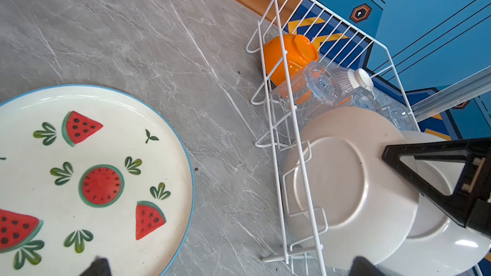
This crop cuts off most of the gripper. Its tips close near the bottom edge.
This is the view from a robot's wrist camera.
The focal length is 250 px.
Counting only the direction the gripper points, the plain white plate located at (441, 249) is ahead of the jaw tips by 15.3 centimetres.
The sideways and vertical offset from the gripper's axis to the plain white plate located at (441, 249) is 27.1 centimetres to the right and 17.8 centimetres down.
